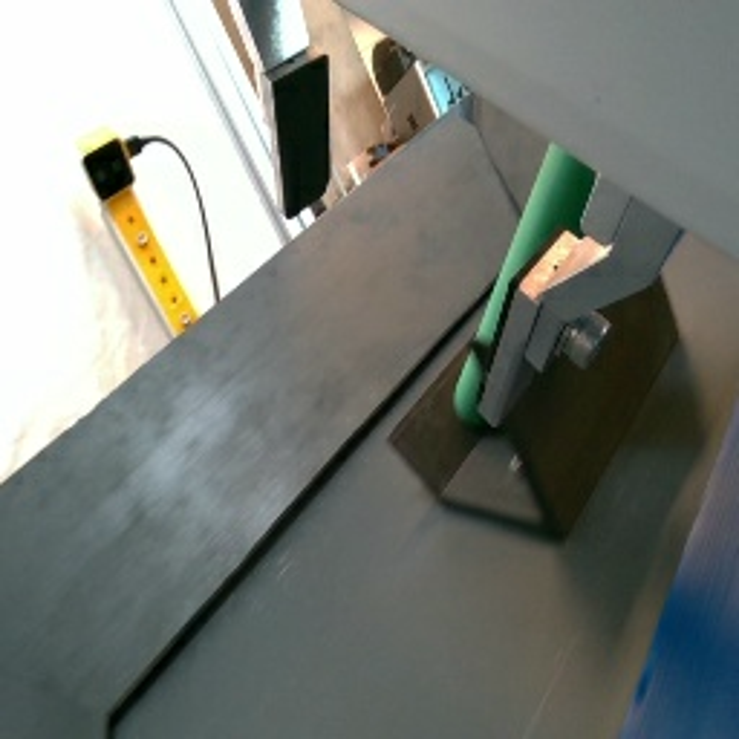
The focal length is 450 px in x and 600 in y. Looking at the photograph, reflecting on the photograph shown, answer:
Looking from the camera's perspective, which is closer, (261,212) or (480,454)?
(480,454)

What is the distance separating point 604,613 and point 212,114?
59.1cm

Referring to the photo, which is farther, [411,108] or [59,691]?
[411,108]

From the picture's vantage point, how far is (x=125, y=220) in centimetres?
49.9

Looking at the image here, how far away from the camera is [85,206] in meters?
0.51

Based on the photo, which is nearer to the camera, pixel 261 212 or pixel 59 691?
pixel 59 691

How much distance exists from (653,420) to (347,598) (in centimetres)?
16.6

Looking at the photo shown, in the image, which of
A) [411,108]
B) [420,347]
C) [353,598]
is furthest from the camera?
[411,108]

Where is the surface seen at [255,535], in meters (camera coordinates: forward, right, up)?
(0.353, -0.083, -0.096)

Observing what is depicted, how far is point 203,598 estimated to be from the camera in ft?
1.09

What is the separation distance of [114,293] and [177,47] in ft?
0.80

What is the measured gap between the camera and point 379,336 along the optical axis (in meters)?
0.45

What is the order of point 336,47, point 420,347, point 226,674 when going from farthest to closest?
point 336,47 > point 420,347 > point 226,674

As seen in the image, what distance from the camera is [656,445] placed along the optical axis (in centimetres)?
19.2

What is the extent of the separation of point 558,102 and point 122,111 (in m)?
0.58

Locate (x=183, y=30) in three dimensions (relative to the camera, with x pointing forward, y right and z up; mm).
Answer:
(558, -221, 320)

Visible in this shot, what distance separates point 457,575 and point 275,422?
23.2cm

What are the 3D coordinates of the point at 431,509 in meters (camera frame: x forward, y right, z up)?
(0.261, 0.041, -0.059)

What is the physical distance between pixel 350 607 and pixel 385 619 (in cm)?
2.9

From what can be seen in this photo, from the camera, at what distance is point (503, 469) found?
0.23 m

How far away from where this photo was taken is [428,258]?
1.639 ft

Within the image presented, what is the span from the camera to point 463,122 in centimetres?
62.8

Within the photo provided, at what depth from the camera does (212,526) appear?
0.36 meters
